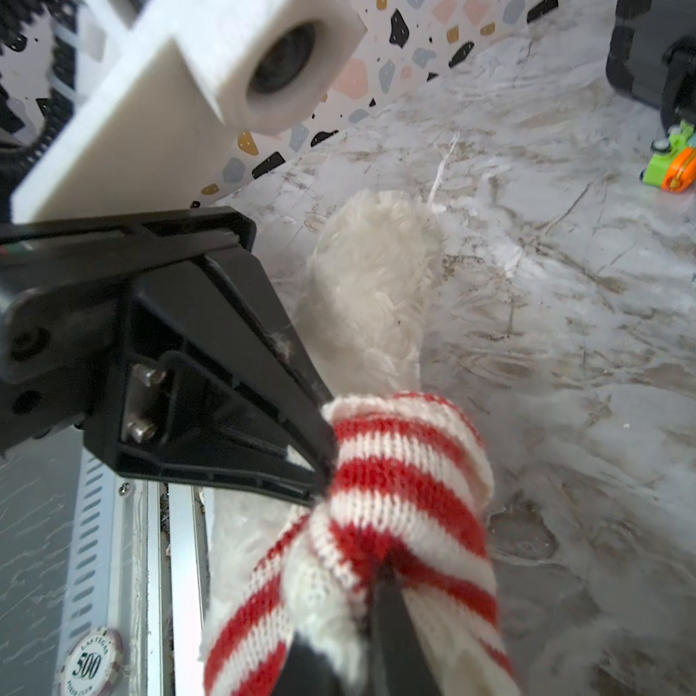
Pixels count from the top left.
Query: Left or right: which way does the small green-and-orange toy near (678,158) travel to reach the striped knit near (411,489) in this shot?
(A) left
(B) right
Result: (A) left
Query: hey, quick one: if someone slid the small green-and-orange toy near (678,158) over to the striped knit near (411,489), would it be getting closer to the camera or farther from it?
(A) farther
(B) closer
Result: (B) closer
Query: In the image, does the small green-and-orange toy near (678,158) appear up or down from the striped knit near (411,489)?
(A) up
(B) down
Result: (A) up
